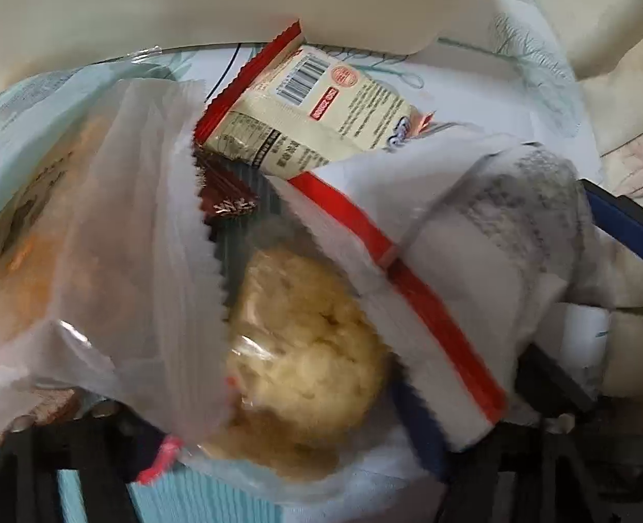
Depth difference? point <503, 121> vs. point <416, 35>.
27 millimeters
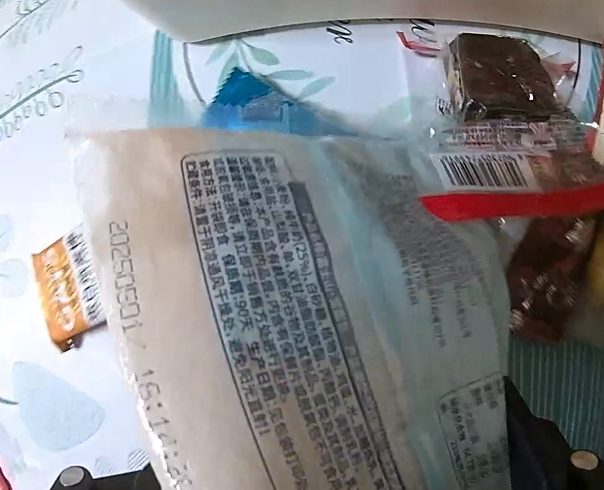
Depth difference? point <370, 45> vs. point <474, 313>.
73 millimeters
